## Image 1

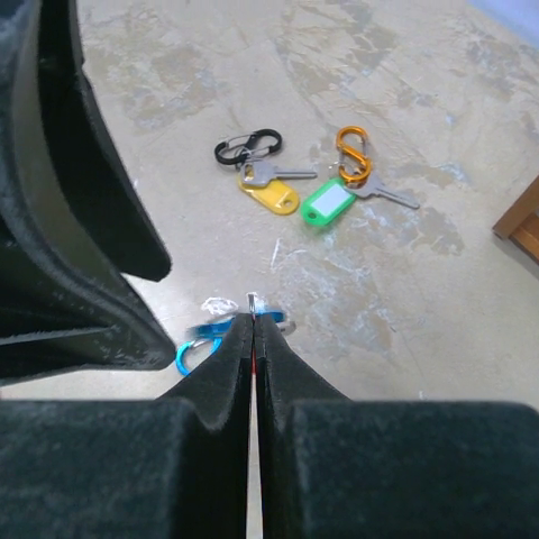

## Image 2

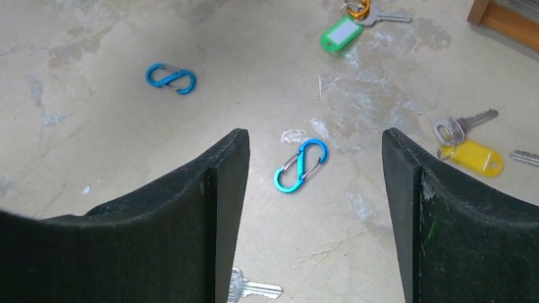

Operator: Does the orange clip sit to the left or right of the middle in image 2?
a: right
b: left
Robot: a
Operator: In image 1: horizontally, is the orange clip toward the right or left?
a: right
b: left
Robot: a
